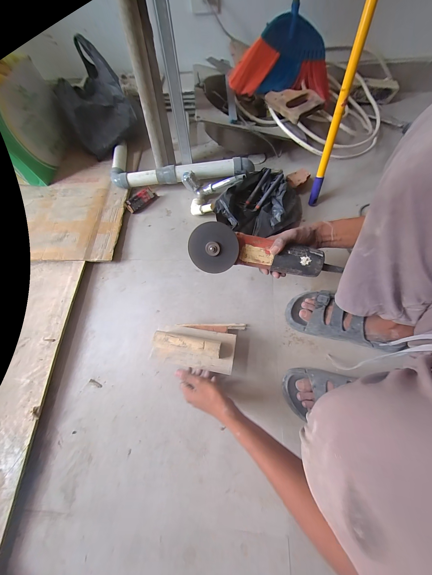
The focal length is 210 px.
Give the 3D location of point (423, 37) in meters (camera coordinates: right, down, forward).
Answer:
(0.609, -0.732, 0.606)

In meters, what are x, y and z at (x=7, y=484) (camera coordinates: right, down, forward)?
(-0.441, 0.417, 0.438)

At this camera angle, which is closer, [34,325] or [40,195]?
[34,325]

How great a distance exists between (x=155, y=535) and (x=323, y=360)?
1.641 feet

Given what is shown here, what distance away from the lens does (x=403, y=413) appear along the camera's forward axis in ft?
0.32

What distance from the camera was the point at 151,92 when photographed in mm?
546

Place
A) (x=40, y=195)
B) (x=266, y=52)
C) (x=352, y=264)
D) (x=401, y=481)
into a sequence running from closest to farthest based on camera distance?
(x=401, y=481) < (x=352, y=264) < (x=266, y=52) < (x=40, y=195)

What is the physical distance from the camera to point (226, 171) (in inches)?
26.84

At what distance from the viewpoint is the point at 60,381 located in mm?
521

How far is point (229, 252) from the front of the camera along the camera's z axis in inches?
16.32

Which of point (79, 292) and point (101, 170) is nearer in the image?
point (79, 292)

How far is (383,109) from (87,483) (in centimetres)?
152.5

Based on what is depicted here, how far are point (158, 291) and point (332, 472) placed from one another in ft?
1.79

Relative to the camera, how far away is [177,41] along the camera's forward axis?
65.6cm

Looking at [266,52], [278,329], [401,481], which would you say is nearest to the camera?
[401,481]

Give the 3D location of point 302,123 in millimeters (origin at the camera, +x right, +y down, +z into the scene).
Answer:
(267, -508, 640)

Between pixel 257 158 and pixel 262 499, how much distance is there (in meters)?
0.95

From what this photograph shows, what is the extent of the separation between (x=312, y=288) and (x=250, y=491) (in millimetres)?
488

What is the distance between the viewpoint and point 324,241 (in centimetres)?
43.7

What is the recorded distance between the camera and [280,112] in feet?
2.06

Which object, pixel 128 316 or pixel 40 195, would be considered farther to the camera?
pixel 40 195

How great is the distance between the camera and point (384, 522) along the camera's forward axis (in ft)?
0.28

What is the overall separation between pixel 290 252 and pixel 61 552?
75.1cm
